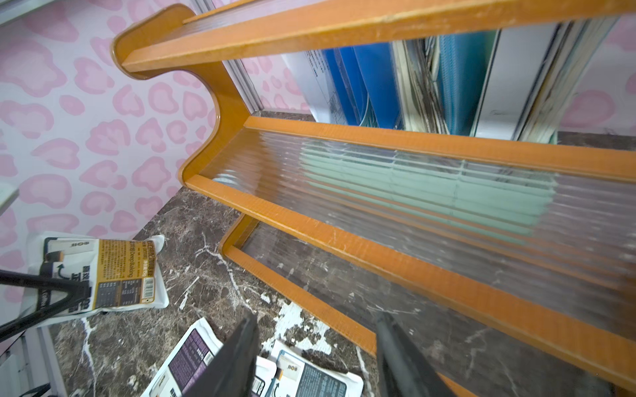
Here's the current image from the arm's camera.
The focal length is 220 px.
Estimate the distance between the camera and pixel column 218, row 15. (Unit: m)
The z-distance from the camera to pixel column 218, row 15 is 0.223 m.
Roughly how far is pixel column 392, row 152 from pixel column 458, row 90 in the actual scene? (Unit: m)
Between pixel column 392, row 152 and pixel column 458, row 90, the distance is 0.101 m.
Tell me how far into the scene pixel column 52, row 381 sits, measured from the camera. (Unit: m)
Judging by eye, pixel column 52, row 381 is 0.382 m from the camera.
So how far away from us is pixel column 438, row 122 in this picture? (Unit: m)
The estimated depth of pixel column 438, row 122 from the camera is 0.281 m.
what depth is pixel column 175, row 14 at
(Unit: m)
The distance between the lens and pixel column 175, row 14 is 0.259 m.
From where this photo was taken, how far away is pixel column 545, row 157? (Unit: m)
Seen from the camera, pixel column 545, row 157 lies at a depth of 0.179 m.
